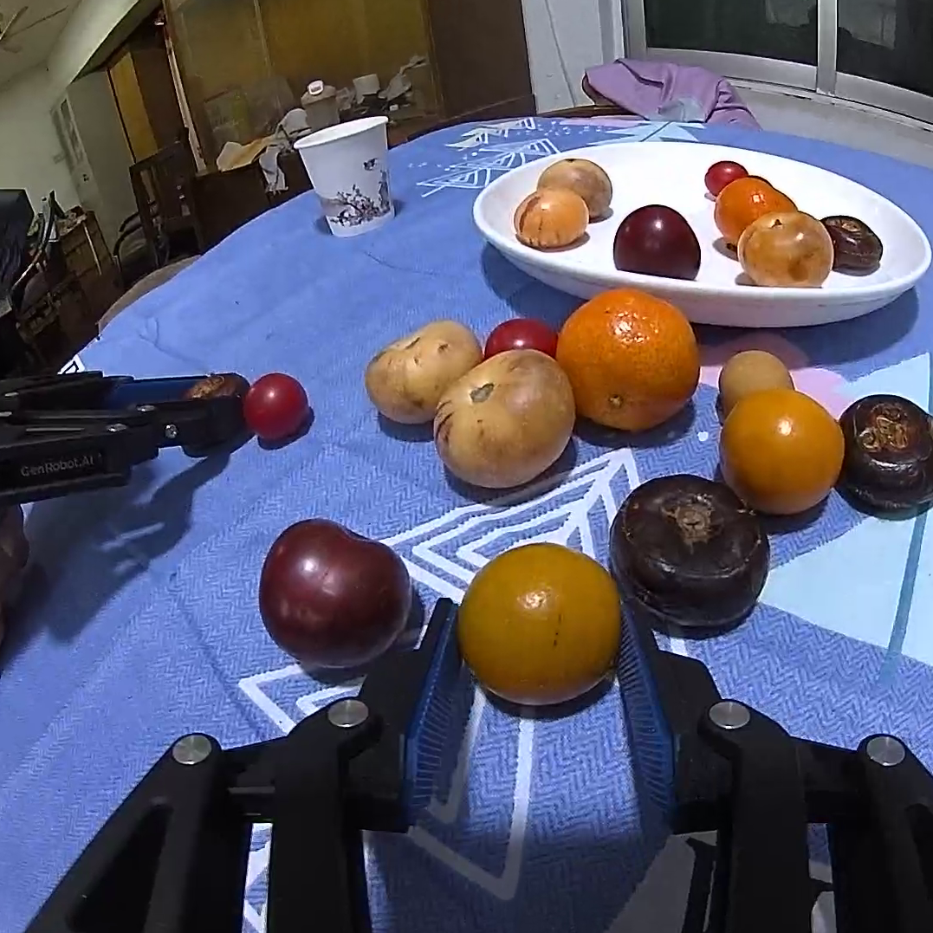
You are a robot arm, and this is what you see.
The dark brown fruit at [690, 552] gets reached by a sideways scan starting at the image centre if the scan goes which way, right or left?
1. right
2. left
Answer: 1. right
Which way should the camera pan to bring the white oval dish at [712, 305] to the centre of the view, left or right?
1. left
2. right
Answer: 2. right
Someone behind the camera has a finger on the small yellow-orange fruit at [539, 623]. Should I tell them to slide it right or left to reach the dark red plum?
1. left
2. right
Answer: 1. left
